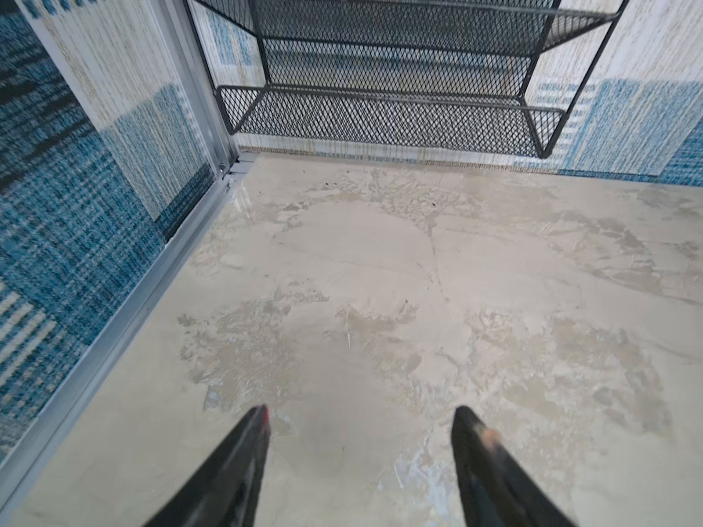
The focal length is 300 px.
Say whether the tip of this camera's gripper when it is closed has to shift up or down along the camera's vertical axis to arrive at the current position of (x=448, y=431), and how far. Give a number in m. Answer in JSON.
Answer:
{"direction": "down", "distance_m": 0.062}

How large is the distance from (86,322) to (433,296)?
0.35m

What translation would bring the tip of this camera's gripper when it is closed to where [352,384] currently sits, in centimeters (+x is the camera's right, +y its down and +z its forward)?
(-0.2, 3.9, 13.7)

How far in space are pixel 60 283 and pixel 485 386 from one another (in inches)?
14.94

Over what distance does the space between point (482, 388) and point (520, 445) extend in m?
0.04

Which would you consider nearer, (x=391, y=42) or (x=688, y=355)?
(x=688, y=355)

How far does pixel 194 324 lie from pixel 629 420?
1.145ft

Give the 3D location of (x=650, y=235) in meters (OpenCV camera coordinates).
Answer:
(0.333, -0.030, 0.317)

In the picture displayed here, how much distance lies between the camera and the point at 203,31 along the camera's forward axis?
36.7cm

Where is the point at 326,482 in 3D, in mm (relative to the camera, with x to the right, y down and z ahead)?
(-16, 132, 195)

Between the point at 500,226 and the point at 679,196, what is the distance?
0.802ft

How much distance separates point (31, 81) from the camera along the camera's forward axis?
0.782ft

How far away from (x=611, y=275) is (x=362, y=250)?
25.0 cm

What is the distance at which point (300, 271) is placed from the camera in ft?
1.00

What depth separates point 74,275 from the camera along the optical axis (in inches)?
11.45

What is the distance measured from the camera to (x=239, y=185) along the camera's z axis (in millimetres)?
401

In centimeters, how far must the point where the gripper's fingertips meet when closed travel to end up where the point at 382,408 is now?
13.7

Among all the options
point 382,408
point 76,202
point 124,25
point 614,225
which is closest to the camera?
point 382,408

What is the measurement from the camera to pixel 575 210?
0.35 m

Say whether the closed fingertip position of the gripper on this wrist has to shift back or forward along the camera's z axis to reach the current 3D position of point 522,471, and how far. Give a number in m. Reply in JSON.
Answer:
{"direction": "back", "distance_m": 0.031}

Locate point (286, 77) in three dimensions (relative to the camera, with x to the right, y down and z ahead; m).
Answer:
(-0.083, -0.225, 0.377)

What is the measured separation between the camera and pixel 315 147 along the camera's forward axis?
1.436 feet

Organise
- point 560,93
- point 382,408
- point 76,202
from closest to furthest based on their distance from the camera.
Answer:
point 382,408 < point 76,202 < point 560,93

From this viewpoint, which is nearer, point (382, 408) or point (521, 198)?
point (382, 408)

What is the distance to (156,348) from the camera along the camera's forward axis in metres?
0.26

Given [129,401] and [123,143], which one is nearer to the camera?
[129,401]

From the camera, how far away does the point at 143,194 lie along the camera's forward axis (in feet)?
1.17
